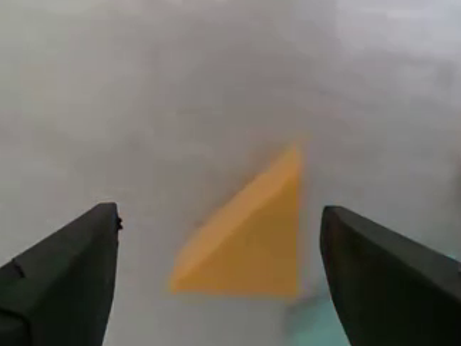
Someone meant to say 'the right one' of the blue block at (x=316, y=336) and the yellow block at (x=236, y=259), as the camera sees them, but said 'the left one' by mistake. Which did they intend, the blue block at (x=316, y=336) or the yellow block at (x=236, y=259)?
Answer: The blue block
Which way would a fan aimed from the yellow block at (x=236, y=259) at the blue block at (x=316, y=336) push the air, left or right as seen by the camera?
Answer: Right
